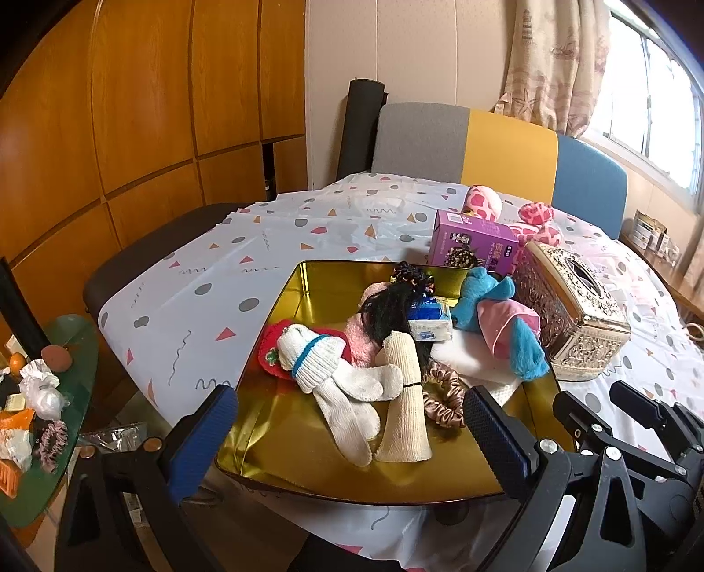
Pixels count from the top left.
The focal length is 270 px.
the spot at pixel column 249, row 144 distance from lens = 97.4 centimetres
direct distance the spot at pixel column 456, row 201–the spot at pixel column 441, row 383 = 62.5 centimetres
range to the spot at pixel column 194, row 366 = 27.2 centimetres
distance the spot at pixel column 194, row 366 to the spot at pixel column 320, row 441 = 17.1 centimetres
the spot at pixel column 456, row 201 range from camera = 69.3 centimetres
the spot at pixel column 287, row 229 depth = 54.9 centimetres
